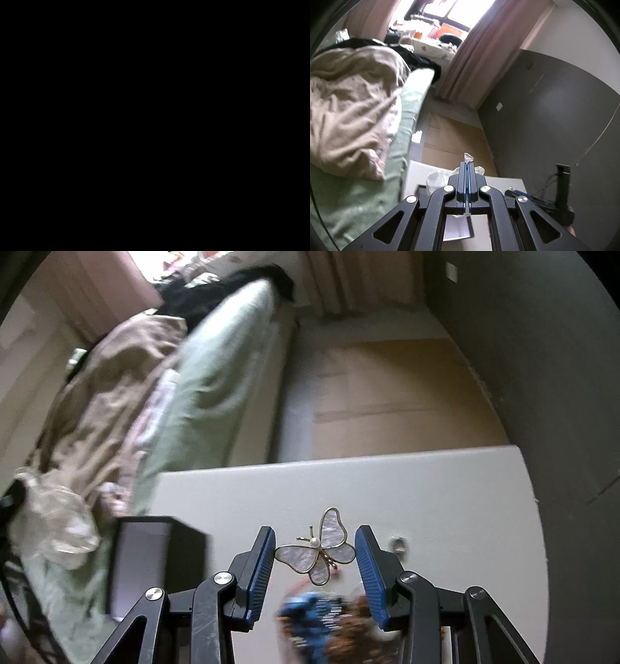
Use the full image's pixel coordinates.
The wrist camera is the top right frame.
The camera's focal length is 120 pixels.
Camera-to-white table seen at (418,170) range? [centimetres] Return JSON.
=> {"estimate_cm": 28.2}
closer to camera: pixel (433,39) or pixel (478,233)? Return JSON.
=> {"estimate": "pixel (478,233)"}
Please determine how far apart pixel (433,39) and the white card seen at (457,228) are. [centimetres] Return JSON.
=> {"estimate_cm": 230.8}
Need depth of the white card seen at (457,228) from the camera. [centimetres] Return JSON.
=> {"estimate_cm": 21.2}
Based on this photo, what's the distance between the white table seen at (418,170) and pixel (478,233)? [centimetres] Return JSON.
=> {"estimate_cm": 22.8}
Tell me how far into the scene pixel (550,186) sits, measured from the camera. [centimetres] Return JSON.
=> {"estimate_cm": 57.0}
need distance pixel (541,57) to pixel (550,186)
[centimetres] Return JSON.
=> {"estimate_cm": 119.6}
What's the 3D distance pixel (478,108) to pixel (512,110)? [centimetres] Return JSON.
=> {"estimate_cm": 72.9}
